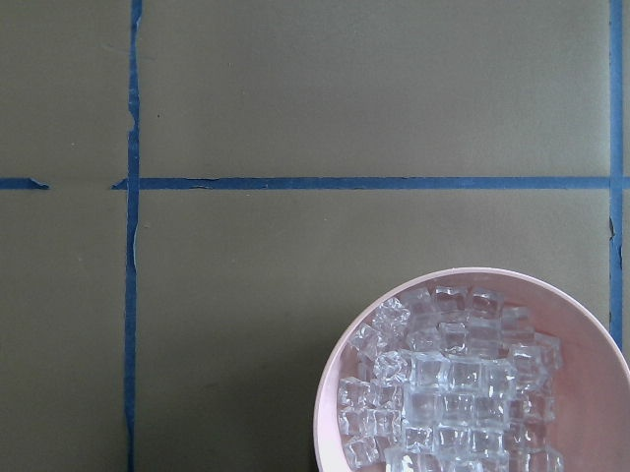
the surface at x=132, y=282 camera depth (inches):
15.3
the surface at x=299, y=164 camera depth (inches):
15.1
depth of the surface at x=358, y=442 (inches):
12.9
